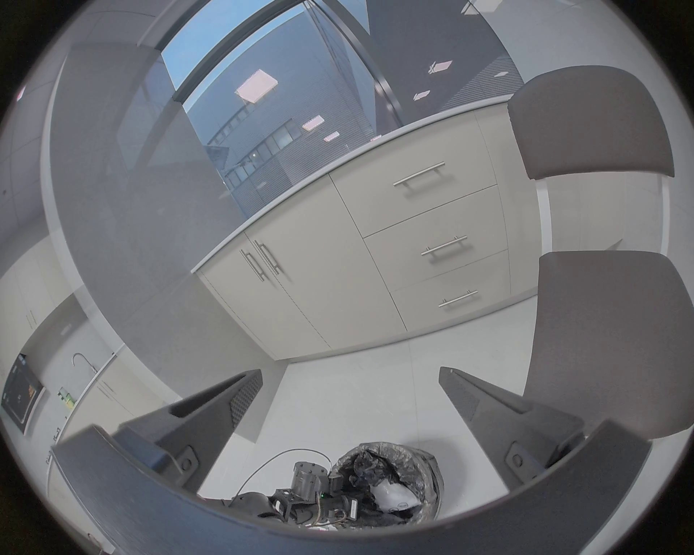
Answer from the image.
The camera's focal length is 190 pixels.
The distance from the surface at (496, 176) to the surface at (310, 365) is 1196mm.
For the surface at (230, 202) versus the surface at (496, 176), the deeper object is the surface at (230, 202).
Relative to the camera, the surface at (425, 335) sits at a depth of 824mm.
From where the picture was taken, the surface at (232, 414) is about 60mm away.
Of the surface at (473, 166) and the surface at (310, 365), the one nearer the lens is the surface at (473, 166).
